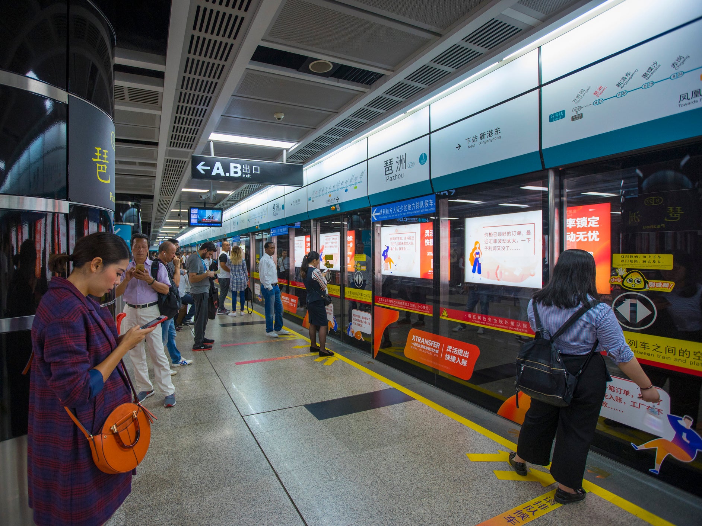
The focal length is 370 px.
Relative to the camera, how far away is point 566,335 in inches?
90.1

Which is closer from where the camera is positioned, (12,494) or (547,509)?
(12,494)

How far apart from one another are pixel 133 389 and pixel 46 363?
44 centimetres

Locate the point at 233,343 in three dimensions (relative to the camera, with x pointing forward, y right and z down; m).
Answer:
(6.39, -2.04, 1.40)

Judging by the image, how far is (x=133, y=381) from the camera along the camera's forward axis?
4590 mm

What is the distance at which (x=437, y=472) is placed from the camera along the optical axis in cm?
266

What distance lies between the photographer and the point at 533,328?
8.02ft

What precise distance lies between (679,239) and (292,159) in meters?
5.99

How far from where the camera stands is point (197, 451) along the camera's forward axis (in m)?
2.93

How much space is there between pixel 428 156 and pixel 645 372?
3.01 metres

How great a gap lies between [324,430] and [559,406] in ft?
6.30

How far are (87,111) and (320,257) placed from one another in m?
5.48

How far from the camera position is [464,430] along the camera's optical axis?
3301mm

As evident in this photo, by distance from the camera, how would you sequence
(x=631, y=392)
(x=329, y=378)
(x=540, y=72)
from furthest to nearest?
(x=329, y=378), (x=540, y=72), (x=631, y=392)

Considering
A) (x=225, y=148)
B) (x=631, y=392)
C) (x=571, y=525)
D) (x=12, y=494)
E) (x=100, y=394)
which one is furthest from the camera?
(x=225, y=148)

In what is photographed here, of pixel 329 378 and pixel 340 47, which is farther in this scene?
pixel 329 378

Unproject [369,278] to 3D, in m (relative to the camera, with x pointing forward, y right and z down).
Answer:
(5.81, 0.29, 0.24)

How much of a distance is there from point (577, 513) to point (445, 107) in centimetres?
387

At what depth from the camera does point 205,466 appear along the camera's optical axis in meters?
2.73

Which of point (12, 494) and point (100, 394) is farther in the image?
point (12, 494)

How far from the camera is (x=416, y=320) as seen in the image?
479cm

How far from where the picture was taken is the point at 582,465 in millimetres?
2281

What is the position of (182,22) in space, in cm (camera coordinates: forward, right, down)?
(273, -125, -179)
